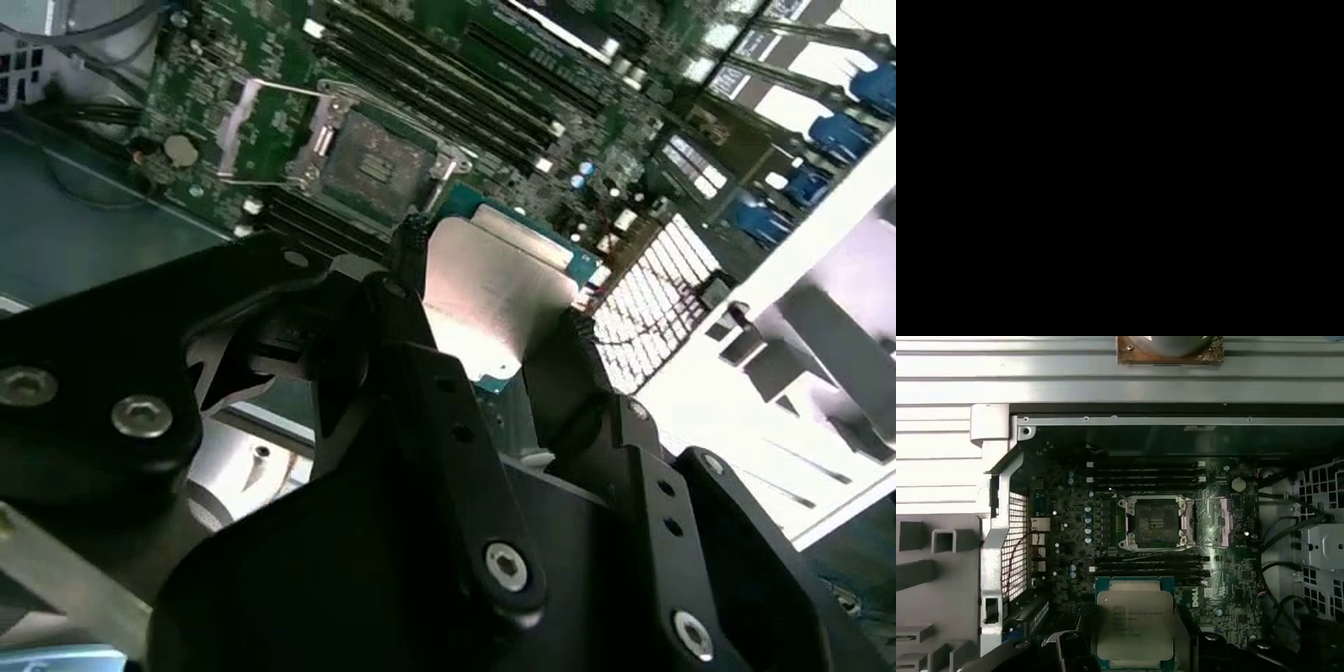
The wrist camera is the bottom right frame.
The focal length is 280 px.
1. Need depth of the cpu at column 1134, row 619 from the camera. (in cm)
15.2 cm.
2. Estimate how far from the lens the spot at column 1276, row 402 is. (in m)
0.414 m.
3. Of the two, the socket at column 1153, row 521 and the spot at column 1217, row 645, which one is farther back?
The socket at column 1153, row 521.
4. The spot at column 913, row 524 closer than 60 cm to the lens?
Yes.
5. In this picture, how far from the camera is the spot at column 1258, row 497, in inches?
15.1 in.
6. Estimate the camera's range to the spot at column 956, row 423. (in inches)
15.6 in.
